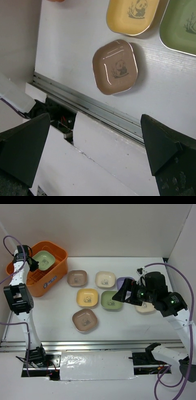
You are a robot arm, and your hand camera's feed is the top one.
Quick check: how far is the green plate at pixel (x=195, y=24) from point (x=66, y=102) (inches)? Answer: 19.5 in
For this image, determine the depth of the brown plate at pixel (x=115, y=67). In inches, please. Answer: 18.7 in
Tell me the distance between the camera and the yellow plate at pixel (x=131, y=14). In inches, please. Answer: 16.9 in
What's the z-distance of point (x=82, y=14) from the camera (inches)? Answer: 21.6 in
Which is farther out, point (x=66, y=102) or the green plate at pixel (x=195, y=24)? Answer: point (x=66, y=102)
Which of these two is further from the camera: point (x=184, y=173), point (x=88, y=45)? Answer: point (x=88, y=45)
